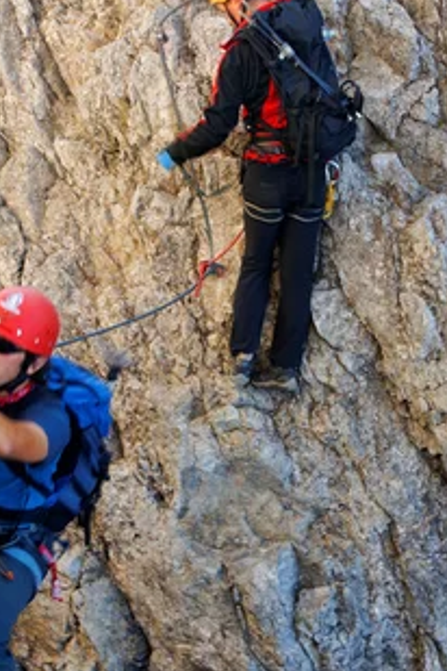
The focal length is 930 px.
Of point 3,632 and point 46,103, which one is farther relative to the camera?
point 46,103

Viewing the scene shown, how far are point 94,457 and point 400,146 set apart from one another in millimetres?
5342

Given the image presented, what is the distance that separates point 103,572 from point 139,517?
706 millimetres

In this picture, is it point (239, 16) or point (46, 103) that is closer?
point (239, 16)

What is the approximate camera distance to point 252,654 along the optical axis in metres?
8.92

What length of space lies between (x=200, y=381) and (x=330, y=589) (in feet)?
7.86

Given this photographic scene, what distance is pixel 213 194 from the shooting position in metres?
9.57

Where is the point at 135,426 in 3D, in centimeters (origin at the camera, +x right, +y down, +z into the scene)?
(-88, 91, 921)

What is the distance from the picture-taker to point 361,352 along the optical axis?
9.36 metres

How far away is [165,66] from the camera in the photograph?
31.3 feet

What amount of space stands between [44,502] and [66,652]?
3752mm

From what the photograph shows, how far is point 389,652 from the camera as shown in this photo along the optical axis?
365 inches

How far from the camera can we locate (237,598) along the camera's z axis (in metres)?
8.97

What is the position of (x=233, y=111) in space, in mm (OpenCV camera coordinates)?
(76, -1949, 8409)

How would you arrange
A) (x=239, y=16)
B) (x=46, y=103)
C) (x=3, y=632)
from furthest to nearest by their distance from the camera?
(x=46, y=103), (x=239, y=16), (x=3, y=632)

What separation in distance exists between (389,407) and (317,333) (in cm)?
105

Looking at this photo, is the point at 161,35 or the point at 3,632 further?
the point at 161,35

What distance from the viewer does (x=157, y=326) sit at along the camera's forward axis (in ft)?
31.2

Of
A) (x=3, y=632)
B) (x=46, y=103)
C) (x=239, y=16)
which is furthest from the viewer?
(x=46, y=103)

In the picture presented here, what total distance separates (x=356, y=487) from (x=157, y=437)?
80.7 inches

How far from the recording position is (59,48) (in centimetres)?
1019

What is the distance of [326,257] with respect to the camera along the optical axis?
9343 mm

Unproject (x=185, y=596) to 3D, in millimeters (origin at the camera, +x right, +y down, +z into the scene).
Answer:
(-369, 2562, 8975)
